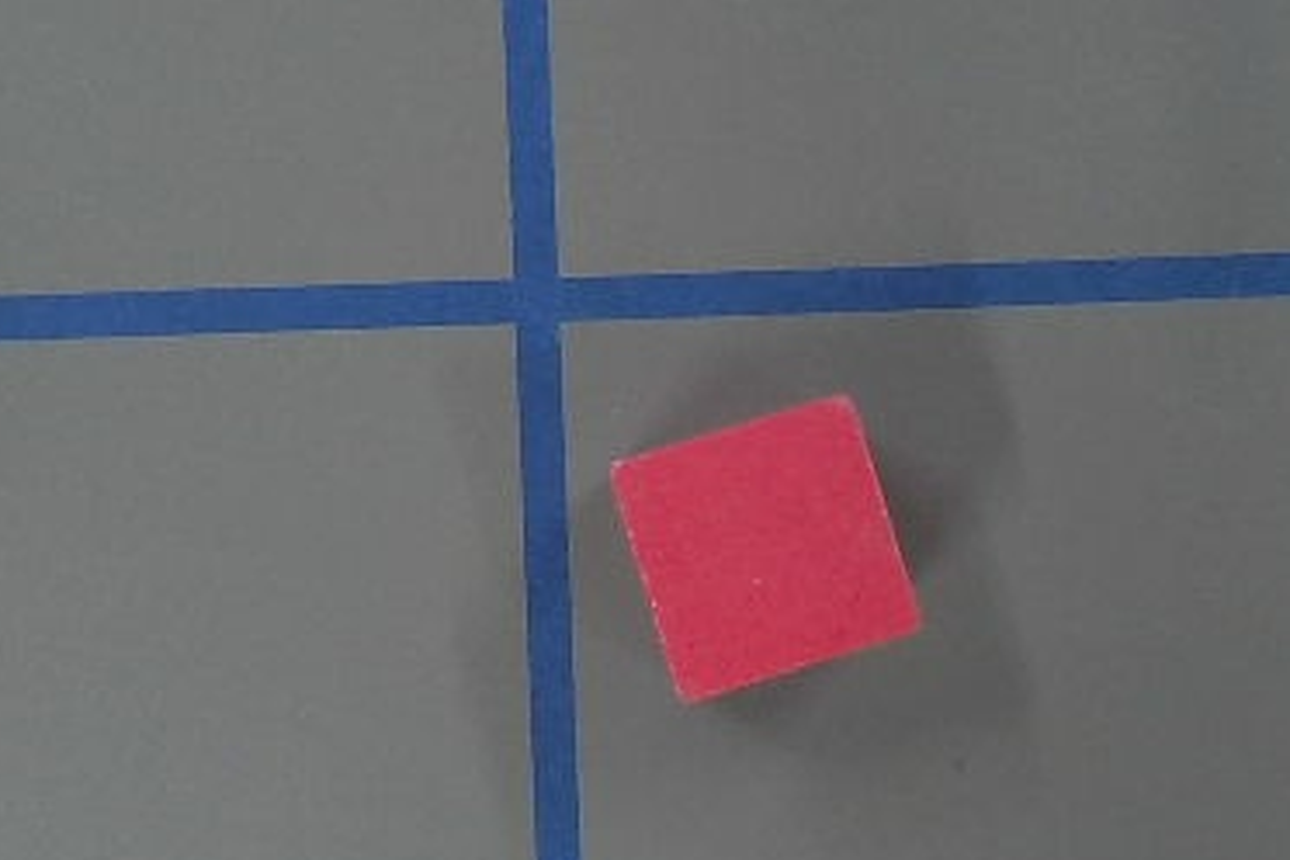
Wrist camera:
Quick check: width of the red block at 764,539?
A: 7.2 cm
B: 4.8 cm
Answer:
B
